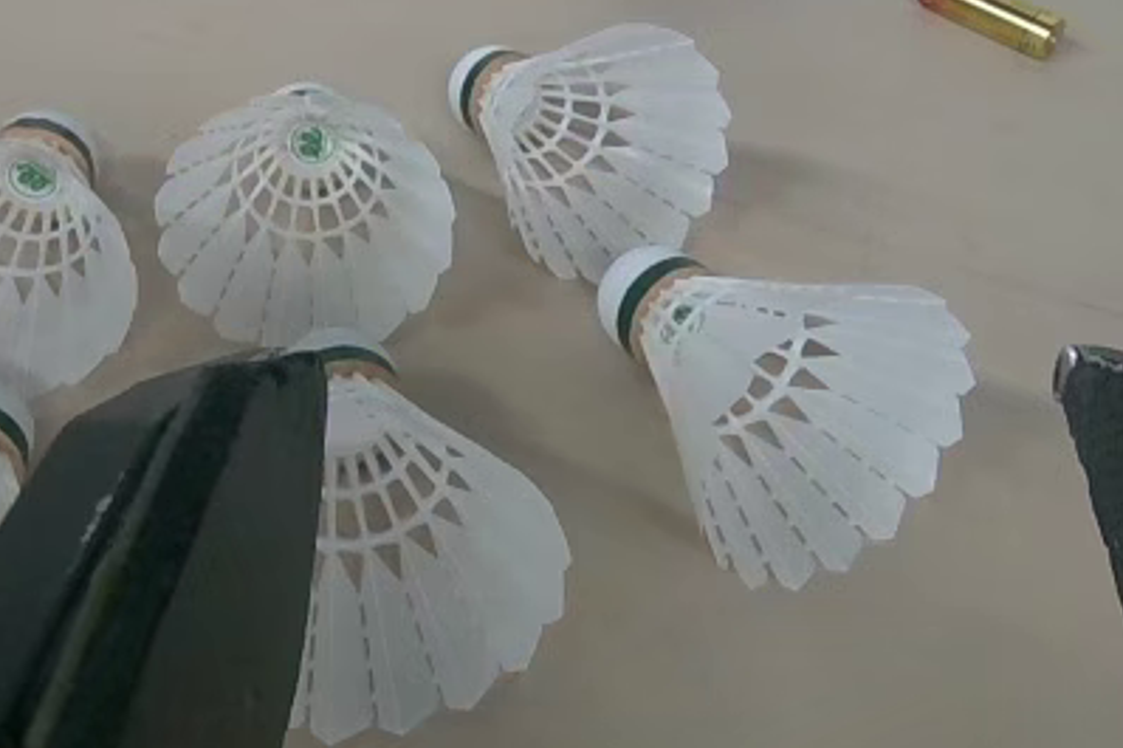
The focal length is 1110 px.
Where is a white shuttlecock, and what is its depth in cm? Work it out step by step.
Position in the image: (811, 396)
Edges: (746, 581), (794, 286)
Size in the image = √((794 - 746)² + (581 - 286)²) = 299 px
Real size ≈ 5.6 cm
Depth = focal length × real size / size in the image = 1110 × 5.6 / 299 = 20.8 cm
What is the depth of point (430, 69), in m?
0.331
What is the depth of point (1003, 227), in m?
0.279
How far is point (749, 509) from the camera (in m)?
0.204
